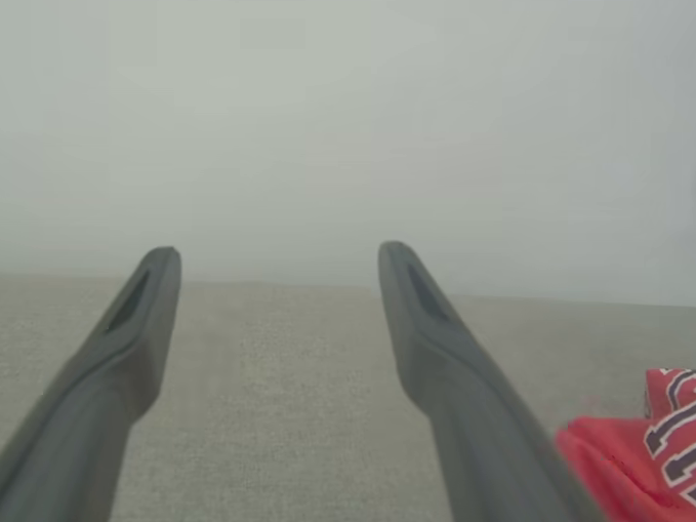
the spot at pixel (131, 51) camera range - 0.488 m.
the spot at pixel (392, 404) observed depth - 0.342 m.
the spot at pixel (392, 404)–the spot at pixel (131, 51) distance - 0.427 m.
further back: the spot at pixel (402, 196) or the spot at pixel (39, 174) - The spot at pixel (402, 196).
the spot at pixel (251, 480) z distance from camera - 0.269 m.
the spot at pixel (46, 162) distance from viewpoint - 0.520 m.
